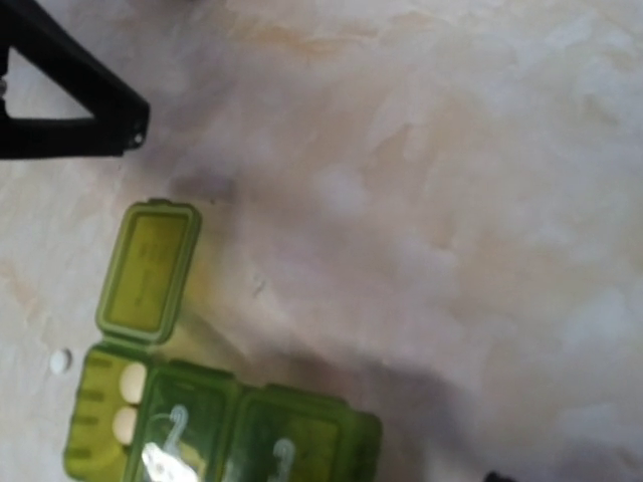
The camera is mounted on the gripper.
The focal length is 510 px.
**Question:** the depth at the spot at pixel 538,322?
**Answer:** 11.3 centimeters

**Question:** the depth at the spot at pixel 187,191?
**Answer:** 17.2 centimeters

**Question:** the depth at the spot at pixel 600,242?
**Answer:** 11.2 centimeters

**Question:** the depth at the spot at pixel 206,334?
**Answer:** 15.0 centimeters

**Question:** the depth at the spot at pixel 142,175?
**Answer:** 18.5 centimeters

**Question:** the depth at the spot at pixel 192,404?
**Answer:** 11.6 centimeters

